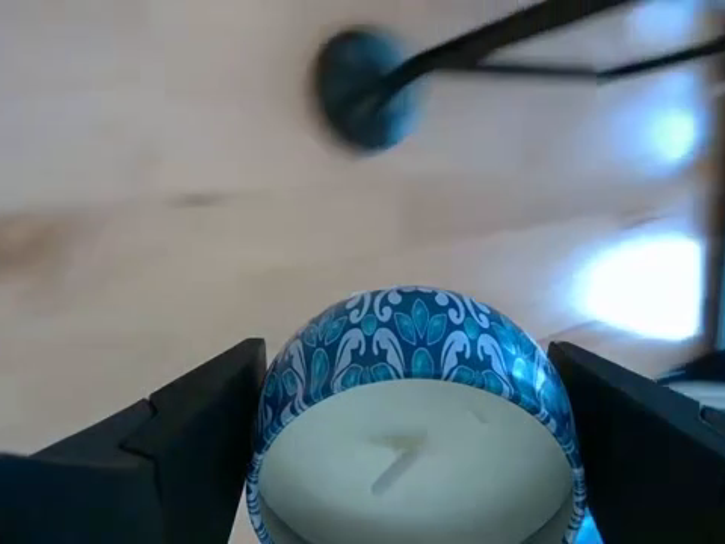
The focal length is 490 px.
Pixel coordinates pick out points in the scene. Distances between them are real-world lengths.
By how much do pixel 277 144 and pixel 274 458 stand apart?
0.205 metres

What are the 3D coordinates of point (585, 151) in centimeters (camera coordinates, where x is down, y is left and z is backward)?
(-9.9, -18.4, -40.5)

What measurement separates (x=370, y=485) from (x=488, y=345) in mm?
36

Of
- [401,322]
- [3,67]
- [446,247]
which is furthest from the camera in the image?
[446,247]

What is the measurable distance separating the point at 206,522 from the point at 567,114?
1.303 ft

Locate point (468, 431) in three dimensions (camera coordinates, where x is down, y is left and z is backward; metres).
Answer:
(0.028, -0.019, -0.085)

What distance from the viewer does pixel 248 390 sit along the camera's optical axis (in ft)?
0.294

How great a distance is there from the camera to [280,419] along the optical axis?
0.079 m

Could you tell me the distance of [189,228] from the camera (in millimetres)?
242

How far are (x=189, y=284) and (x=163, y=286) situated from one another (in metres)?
0.012

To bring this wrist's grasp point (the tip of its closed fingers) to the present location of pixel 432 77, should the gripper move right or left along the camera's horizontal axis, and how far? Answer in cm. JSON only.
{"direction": "right", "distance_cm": 3.5}

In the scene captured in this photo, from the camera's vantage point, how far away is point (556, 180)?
0.390m

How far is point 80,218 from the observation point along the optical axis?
0.216 meters

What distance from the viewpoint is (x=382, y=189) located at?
0.302m

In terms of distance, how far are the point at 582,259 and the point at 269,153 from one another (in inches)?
11.62

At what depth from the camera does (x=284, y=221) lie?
0.269m

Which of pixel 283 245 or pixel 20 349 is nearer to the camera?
pixel 20 349

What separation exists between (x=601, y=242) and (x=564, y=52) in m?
0.165

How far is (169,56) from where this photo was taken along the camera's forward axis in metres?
0.227

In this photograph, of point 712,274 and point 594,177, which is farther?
point 712,274

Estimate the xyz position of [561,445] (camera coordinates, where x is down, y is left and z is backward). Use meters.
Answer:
(0.029, -0.033, -0.082)

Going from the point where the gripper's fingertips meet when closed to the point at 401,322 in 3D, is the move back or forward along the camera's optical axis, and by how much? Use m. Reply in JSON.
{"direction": "back", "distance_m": 0.029}

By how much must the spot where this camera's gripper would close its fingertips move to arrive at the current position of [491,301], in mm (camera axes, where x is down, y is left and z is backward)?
(2, -88, -260)

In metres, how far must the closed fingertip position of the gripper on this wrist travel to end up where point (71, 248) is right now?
0.178

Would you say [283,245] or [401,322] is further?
[283,245]

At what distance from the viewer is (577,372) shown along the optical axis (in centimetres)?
9.1

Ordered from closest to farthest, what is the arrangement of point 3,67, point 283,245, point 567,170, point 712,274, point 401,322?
point 401,322, point 3,67, point 283,245, point 567,170, point 712,274
